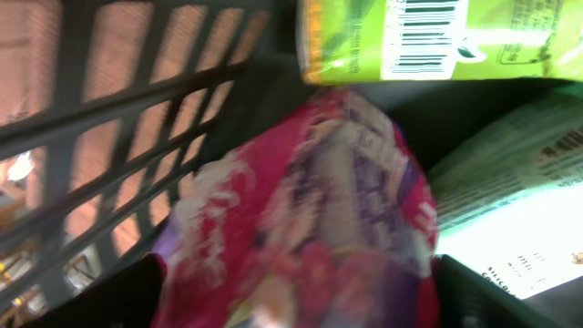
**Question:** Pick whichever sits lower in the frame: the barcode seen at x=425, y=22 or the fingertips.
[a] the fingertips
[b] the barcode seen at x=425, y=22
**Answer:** [a] the fingertips

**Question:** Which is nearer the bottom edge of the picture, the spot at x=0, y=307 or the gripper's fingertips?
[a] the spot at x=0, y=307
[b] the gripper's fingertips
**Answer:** [a] the spot at x=0, y=307

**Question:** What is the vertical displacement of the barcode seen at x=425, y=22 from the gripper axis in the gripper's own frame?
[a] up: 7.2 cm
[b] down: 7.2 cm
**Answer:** [a] up: 7.2 cm

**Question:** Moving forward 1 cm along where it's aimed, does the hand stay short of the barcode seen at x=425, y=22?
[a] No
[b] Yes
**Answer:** [b] Yes

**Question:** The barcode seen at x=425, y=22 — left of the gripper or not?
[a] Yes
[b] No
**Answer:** [b] No

